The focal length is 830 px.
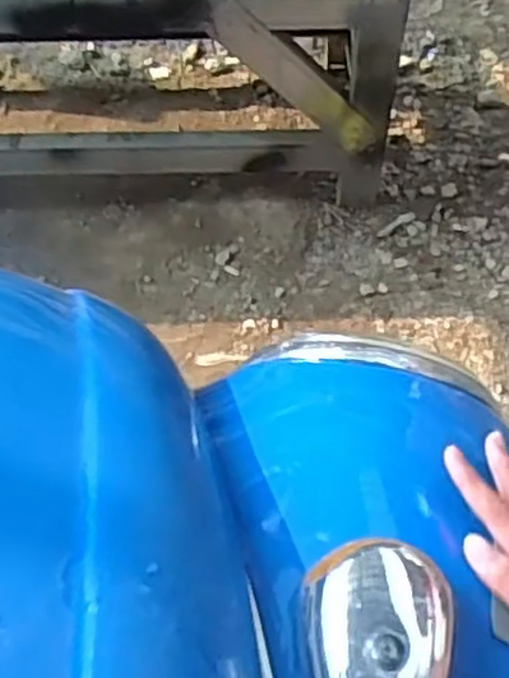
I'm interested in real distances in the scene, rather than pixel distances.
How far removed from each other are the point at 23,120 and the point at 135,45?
287 mm

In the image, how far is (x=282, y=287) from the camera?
1.43 m

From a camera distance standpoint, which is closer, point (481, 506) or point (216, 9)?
point (481, 506)

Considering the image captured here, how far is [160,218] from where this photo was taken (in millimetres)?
1505

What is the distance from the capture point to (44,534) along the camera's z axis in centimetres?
37.3

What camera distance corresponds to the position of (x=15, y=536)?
1.208 ft

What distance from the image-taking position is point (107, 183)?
59.94 inches

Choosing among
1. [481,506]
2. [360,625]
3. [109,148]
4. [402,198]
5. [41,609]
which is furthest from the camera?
[402,198]

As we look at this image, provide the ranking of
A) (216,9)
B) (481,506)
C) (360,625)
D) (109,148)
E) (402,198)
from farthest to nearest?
(402,198)
(109,148)
(216,9)
(481,506)
(360,625)

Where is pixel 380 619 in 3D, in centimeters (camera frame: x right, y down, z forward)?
(5.8, 12.8, 38.9)

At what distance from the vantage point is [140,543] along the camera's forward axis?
1.272ft

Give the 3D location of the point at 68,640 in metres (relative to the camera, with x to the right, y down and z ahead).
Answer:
(-0.072, 0.117, 0.334)

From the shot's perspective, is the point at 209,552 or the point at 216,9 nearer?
the point at 209,552

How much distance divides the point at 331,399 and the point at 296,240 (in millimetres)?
873

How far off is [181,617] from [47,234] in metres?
1.20

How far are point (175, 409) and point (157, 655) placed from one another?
235 millimetres

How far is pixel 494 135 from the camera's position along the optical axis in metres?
1.64

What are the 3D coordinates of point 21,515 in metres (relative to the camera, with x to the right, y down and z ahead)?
(-0.104, 0.078, 0.378)

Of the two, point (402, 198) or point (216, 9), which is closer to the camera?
point (216, 9)

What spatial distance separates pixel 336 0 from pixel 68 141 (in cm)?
50.7

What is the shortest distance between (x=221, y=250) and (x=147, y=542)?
110.8 centimetres

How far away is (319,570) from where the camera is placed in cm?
42.7

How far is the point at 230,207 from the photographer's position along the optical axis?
4.942 feet
